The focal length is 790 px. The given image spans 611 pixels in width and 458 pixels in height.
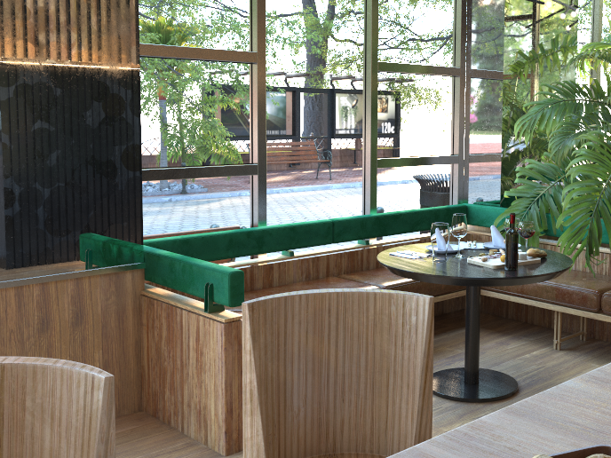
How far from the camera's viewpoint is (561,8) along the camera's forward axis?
20.5 feet

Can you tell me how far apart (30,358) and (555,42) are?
18.6 ft

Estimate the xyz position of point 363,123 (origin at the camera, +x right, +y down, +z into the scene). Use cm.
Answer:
(42, -76, 563)

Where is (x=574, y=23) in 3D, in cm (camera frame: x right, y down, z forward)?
(227, -175, 640)

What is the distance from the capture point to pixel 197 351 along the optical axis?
3.83m

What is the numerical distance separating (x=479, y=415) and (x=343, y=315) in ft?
7.75

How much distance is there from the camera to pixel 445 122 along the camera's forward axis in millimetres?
6169

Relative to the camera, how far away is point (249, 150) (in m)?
5.07

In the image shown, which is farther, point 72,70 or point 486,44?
point 486,44

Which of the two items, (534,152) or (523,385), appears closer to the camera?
(523,385)

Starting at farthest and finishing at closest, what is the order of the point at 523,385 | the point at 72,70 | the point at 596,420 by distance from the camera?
1. the point at 523,385
2. the point at 72,70
3. the point at 596,420

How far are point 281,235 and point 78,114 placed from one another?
5.16 ft

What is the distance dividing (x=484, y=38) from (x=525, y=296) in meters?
2.11

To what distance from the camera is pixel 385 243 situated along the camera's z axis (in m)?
5.64

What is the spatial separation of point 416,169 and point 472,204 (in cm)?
54

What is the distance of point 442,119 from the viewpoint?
6146mm

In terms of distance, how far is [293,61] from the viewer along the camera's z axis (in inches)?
204

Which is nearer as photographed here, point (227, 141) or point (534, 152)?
point (227, 141)

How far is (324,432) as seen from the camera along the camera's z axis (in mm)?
1992

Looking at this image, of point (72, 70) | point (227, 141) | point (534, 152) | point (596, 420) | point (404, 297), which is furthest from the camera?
point (534, 152)

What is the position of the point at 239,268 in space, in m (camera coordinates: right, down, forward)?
(-0.39, 0.24, 4.89)

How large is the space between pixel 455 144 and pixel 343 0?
1558mm

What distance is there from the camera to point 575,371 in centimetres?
469
